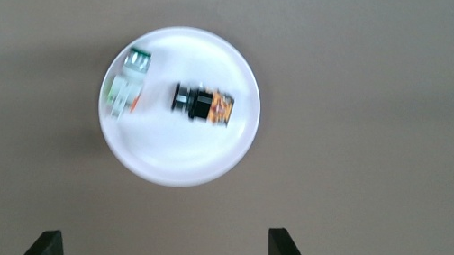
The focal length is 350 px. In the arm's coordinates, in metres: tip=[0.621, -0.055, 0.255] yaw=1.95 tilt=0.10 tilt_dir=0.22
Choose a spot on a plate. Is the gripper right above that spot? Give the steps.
Plate: at (178, 155)
Spot straight below the gripper: (180, 111)
Gap right in the picture ≈ -0.003 m
Gap up in the picture ≈ -0.055 m
Picture right, in the arm's axes = (cos(yaw), sin(yaw)) = (cos(1.95), sin(1.95)) = (-0.370, 0.929)
Picture up, in the arm's axes = (-sin(yaw), cos(yaw)) = (-0.929, -0.370)
Move = gap right · picture right + gap up · picture up = -0.003 · (-0.370, 0.929) + (-0.055) · (-0.929, -0.370) = (0.052, 0.018) m
Target = tip + move = (0.621, -0.055) + (0.052, 0.018) = (0.673, -0.037) m
Distance to move = √(0.052² + 0.018²) = 0.055 m
Lined up (within 0.02 m)? 0.055 ≥ 0.02, so no
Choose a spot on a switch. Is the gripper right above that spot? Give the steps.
Switch: at (128, 80)
Spot straight below the gripper: (180, 111)
Gap right in the picture ≈ -0.054 m
Gap up in the picture ≈ 0.043 m
Picture right, in the arm's axes = (cos(yaw), sin(yaw)) = (cos(1.95), sin(1.95)) = (-0.370, 0.929)
Picture up, in the arm's axes = (-sin(yaw), cos(yaw)) = (-0.929, -0.370)
Move = gap right · picture right + gap up · picture up = -0.054 · (-0.370, 0.929) + 0.043 · (-0.929, -0.370) = (-0.020, -0.066) m
Target = tip + move = (0.621, -0.055) + (-0.020, -0.066) = (0.601, -0.121) m
Distance to move = √((-0.020)² + (-0.066)²) = 0.069 m
Lined up (within 0.02 m)? 0.069 ≥ 0.02, so no
